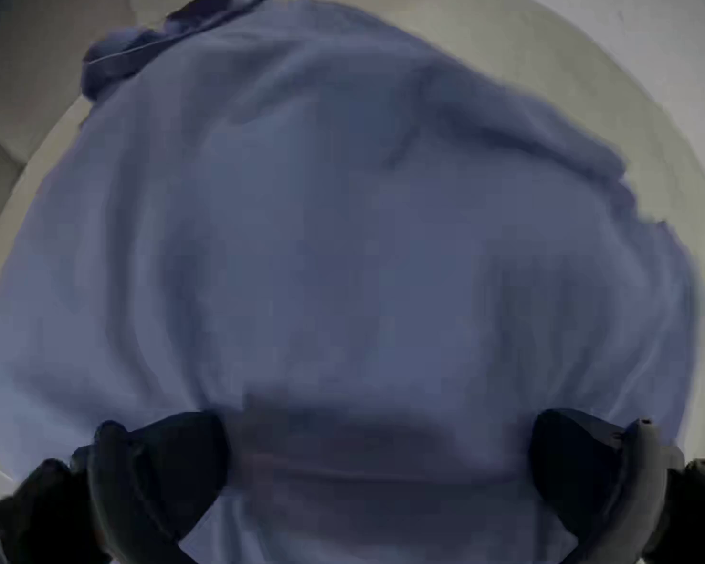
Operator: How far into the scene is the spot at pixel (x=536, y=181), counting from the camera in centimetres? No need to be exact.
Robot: That's 10 centimetres.
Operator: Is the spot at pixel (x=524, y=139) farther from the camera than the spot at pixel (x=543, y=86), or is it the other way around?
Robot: My answer is the spot at pixel (x=543, y=86).
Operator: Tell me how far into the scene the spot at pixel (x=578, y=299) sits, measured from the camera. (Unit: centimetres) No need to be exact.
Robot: I'd estimate 9 centimetres.
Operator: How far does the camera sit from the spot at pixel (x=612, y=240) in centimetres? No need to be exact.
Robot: Approximately 10 centimetres.
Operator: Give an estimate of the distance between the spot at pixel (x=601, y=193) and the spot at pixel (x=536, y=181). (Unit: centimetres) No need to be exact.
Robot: Best guess: 5 centimetres.
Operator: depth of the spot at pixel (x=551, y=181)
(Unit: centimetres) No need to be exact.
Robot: 10 centimetres or so.
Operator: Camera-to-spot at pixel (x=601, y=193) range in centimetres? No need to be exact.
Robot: Estimated at 10 centimetres.
